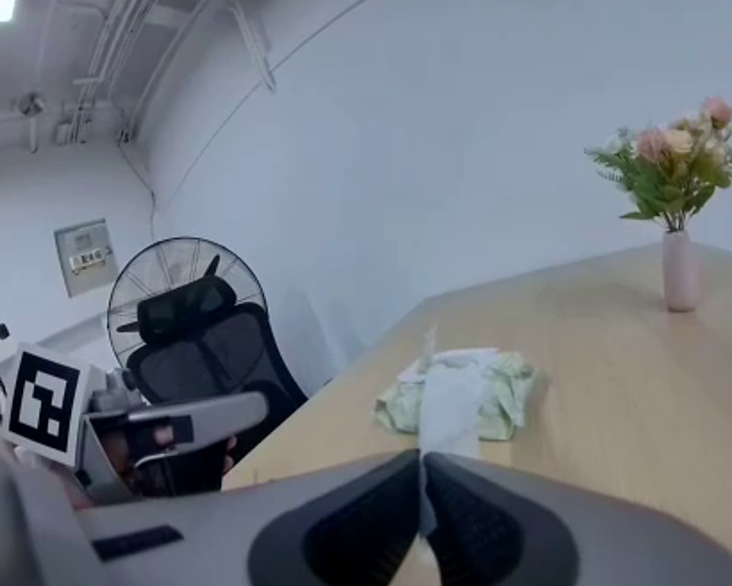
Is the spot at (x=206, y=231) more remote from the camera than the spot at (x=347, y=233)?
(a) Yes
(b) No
(a)
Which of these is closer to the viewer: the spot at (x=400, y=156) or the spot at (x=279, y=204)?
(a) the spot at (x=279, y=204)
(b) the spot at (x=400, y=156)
(b)
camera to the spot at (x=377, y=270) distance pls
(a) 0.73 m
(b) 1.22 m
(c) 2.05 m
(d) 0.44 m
(b)
